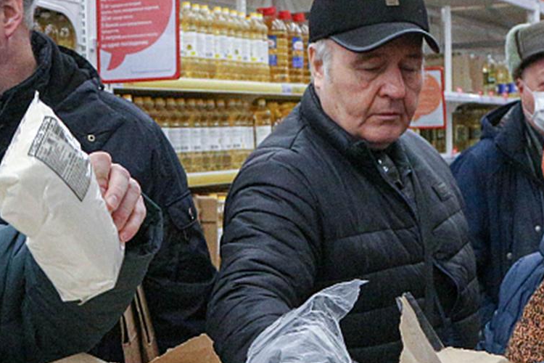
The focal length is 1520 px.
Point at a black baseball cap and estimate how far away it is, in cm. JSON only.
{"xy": [368, 8], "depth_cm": 261.0}
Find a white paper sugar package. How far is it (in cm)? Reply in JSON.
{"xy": [57, 206], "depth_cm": 153.2}
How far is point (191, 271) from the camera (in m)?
2.732
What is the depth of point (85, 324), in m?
1.825
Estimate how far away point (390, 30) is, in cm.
260.2
